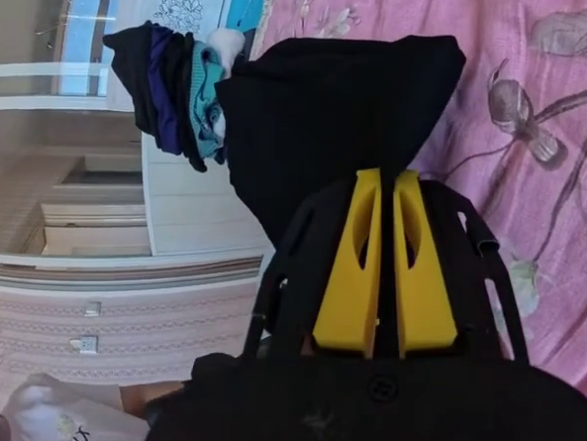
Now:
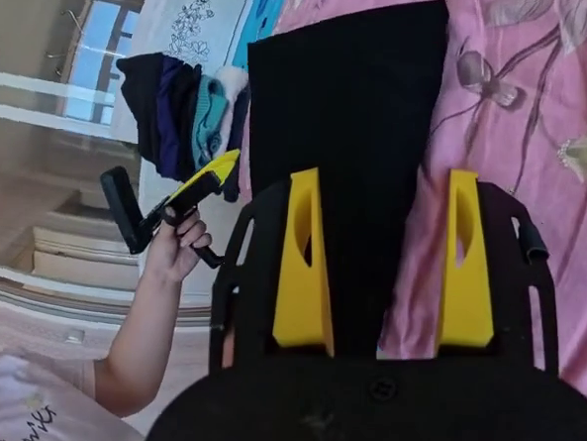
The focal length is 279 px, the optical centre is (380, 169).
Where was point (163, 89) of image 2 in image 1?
[154, 64]
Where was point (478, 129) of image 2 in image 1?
[506, 176]
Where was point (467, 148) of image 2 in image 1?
[491, 194]
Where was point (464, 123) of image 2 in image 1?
[491, 165]
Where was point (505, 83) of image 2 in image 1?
[545, 130]
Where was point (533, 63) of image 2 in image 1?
[582, 116]
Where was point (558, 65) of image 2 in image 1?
out of view
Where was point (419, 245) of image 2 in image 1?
hidden
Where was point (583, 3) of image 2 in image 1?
out of view
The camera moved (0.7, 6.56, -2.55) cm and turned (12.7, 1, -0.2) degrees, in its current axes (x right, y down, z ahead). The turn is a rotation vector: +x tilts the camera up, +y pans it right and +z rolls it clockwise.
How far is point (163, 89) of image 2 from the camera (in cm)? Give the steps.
In image 1: (154, 64)
Lens distortion: too large to triangulate
Depth by eye ≈ 56.1 cm
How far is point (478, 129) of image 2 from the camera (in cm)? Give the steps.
In image 1: (506, 176)
Lens distortion: too large to triangulate
Depth by eye ≈ 17.5 cm
